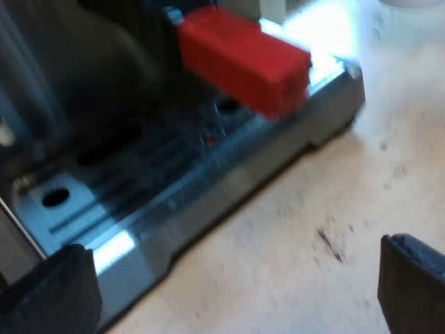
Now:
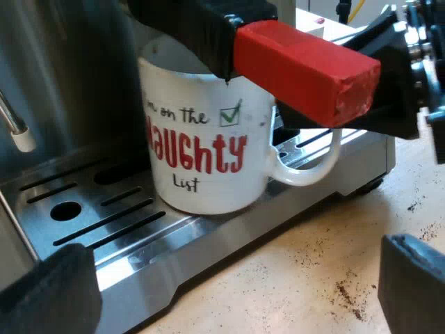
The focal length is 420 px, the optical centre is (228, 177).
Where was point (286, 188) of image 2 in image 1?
[262, 147]
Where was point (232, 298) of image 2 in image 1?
[224, 256]
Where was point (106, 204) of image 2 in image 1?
[93, 186]
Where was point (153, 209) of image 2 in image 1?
[138, 185]
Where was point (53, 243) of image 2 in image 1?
[50, 231]
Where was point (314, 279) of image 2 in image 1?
[297, 227]
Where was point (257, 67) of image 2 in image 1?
[204, 63]
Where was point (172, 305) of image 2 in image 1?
[170, 269]
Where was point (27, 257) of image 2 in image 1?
[28, 248]
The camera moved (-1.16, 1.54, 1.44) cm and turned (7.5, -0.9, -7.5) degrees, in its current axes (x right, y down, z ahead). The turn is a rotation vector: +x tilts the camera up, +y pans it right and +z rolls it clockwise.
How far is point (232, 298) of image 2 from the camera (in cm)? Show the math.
Same point in image 1: (224, 256)
Lens distortion: small
Corrected for the turn = (224, 256) rotated by (-7.5, 0.9, 7.5) degrees = (216, 314)
Shift in x = 216 - 232 = -16 px
Pixels from centre = 216 - 228 = -12 px
Depth = (focal length * move right - pixels from centre * move ahead) / shift = (420 * (-1.16) - (-12) * 1.44) / (-16) = (-487.2 - (-17.28)) / (-16) = -469.92 / (-16) = 29.4 cm
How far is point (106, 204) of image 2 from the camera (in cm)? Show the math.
Same point in image 1: (93, 186)
Lens distortion: small
Corrected for the turn = (93, 186) rotated by (-7.5, 0.9, 7.5) degrees = (95, 224)
Shift in y = 224 - 204 = 20 px
Pixels from centre = 224 - 177 = 47 px
Depth = (focal length * move down - pixels from centre * move ahead) / shift = (420 * 1.54 - 47 * 1.44) / 20 = (646.8 - 67.68) / 20 = 579.12 / 20 = 29.0 cm
